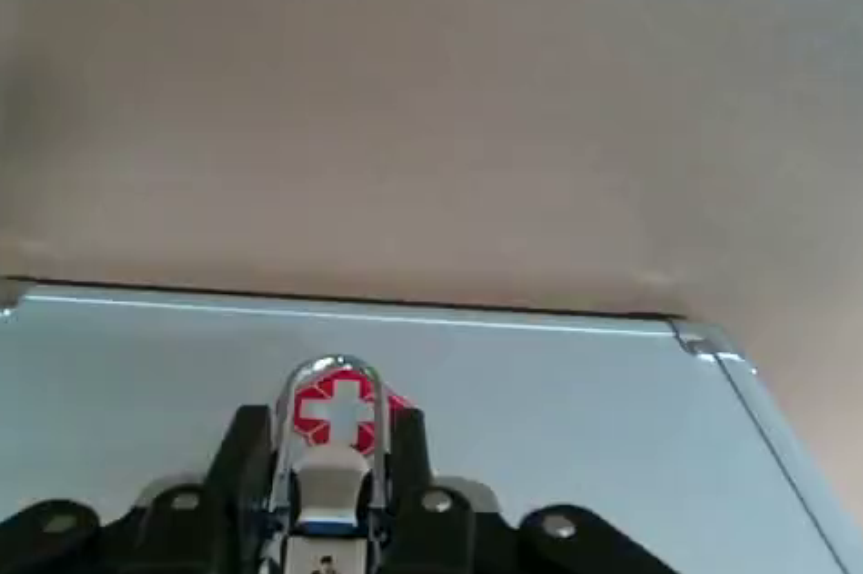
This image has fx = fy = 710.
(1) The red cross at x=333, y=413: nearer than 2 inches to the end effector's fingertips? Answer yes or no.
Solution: Yes.
